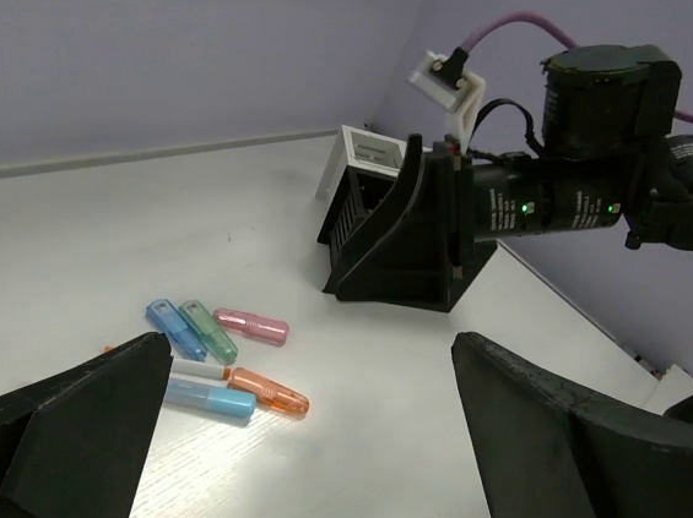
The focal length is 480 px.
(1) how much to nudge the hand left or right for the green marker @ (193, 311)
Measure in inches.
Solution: 5.5 in left
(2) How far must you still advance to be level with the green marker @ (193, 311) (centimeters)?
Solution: Roughly 22.7 cm
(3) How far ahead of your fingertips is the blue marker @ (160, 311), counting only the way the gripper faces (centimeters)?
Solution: Roughly 21.8 cm
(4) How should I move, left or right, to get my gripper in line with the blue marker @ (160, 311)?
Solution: Left
